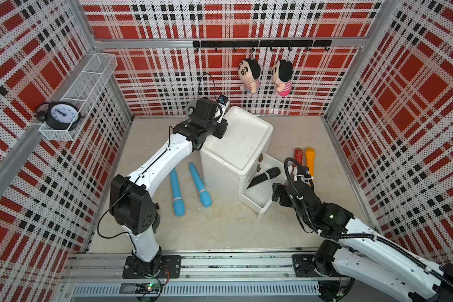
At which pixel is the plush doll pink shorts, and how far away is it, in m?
(282, 70), 0.944 m
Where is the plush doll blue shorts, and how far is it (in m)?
(249, 71), 0.930 m
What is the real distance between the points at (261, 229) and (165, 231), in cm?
38.7
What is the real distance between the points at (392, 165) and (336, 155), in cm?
27.6
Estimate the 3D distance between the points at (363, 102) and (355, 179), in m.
0.375
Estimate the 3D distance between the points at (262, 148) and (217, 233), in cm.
38.6
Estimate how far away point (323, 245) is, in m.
0.680
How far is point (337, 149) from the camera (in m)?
1.113
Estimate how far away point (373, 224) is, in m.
0.887
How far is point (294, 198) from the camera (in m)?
0.593
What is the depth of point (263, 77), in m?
1.097
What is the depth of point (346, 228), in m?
0.516
